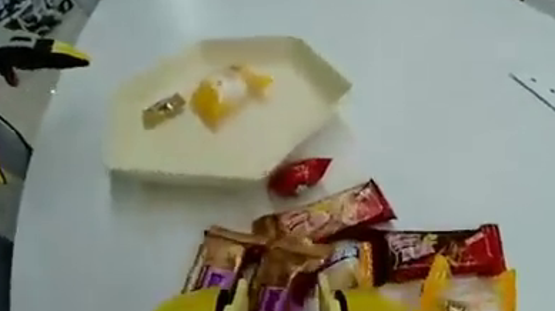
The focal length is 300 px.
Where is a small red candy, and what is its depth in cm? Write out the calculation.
Location: (300, 174)
Endpoints: (269, 189), (330, 163)
Size in pixels = sqrt((330 - 269)^2 + (189 - 163)^2) = 66 px
Physical size: about 4.3 cm
Distance from the camera = focal length * physical size / size in pixels = 300 * 4.3 / 66 = 19.5 cm
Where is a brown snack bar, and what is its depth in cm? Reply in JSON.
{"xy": [227, 251], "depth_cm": 16.3}
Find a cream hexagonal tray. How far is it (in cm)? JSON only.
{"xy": [180, 151], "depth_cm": 23.7}
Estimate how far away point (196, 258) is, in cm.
16.9
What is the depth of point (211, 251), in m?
0.165
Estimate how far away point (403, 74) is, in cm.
30.4
